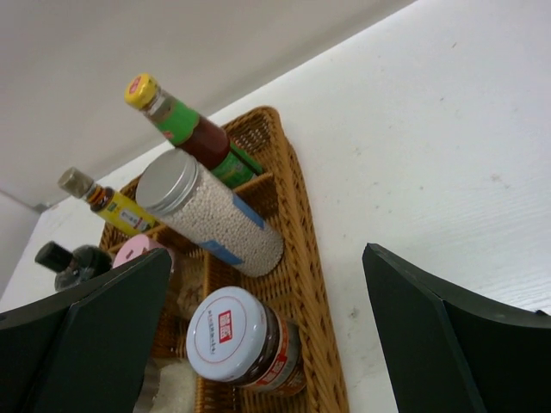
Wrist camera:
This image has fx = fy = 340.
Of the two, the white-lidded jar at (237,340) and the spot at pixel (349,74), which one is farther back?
spot at pixel (349,74)
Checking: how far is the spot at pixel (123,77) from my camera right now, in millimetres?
595
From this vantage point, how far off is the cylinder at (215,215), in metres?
0.284
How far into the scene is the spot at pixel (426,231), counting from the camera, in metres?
0.302
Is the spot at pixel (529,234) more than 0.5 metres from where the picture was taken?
Nope.
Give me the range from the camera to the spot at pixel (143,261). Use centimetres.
12.4
